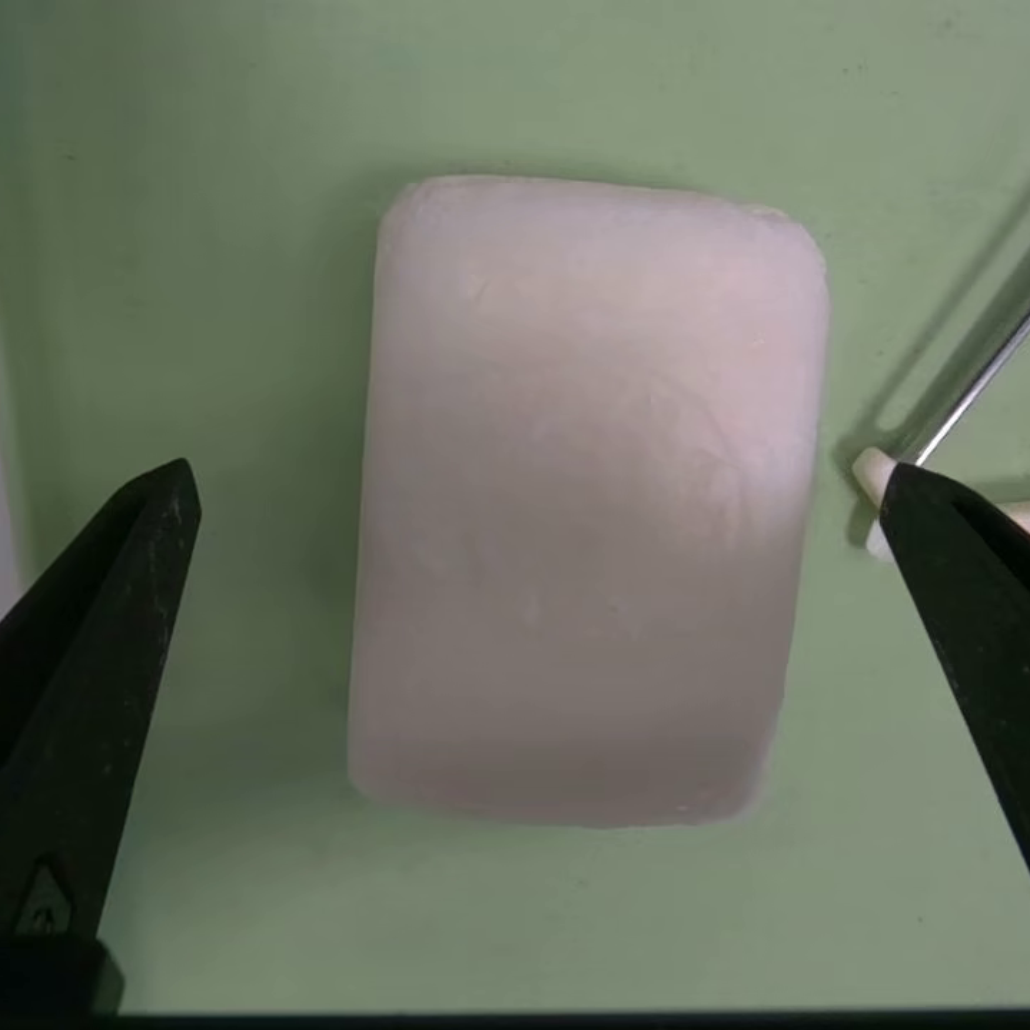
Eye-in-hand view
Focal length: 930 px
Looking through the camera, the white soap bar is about 12.0 cm away.
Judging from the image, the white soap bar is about 8.7 cm long.
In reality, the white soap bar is 6.0 cm wide.
